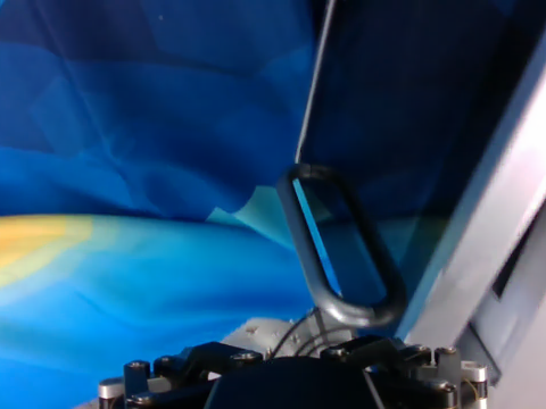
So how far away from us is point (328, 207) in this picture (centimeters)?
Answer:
49.9
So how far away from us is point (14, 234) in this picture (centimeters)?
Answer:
44.5
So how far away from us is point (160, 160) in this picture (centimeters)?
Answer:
45.8
